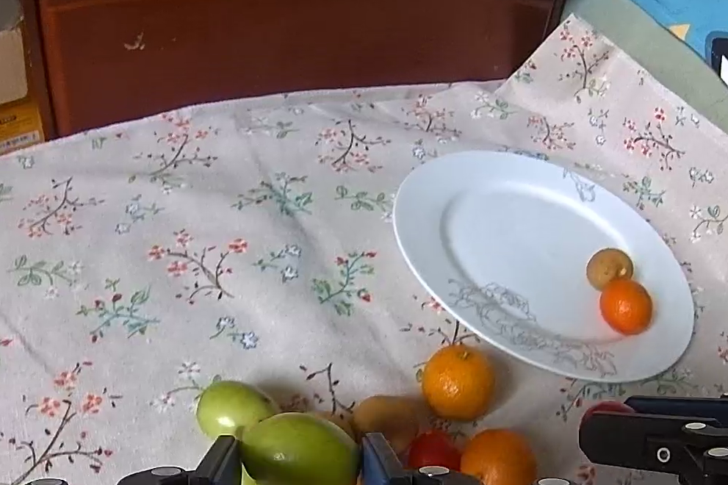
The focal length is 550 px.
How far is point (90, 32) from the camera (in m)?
0.313
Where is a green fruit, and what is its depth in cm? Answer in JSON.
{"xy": [301, 456], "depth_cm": 14.1}
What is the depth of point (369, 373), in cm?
25.2
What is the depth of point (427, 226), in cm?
31.5
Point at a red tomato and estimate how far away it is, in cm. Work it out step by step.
Position in the image: (432, 446)
Edges: (409, 448), (459, 450)
Size in pixels = √((459 − 409)² + (450 − 448)²) = 50 px
Actual size ≈ 2.0 cm
Depth = focal length × actual size / size in pixels = 550 × 2.0 / 50 = 22.0 cm
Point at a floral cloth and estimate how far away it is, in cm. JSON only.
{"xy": [52, 307], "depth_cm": 26.4}
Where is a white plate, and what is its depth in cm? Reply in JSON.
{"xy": [496, 234], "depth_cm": 32.7}
